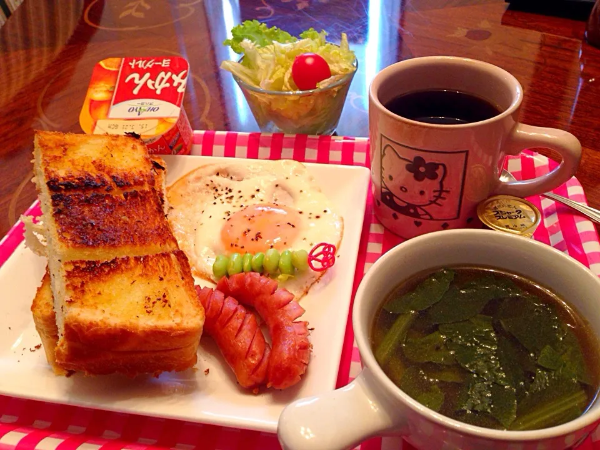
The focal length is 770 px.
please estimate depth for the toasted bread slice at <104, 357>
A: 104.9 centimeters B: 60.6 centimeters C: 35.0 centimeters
C
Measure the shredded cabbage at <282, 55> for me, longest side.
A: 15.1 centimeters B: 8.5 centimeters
B
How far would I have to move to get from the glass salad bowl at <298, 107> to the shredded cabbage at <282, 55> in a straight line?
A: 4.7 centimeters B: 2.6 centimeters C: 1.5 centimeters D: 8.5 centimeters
A
